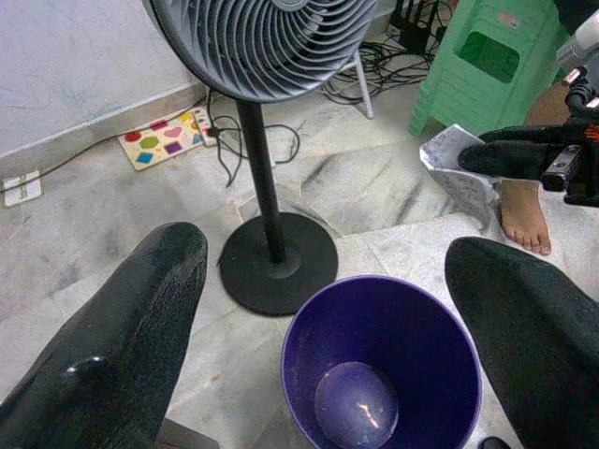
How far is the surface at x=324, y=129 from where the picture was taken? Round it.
122 cm.
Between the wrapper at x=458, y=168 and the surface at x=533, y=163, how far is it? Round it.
7 cm.
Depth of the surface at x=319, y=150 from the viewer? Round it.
116 cm.
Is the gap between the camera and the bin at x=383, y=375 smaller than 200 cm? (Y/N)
Y.
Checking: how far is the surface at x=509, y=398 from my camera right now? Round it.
8 cm.
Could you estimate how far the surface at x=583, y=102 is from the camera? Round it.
19 cm.
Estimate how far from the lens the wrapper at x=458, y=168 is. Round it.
31 cm.
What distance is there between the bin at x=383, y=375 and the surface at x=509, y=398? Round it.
75 cm.
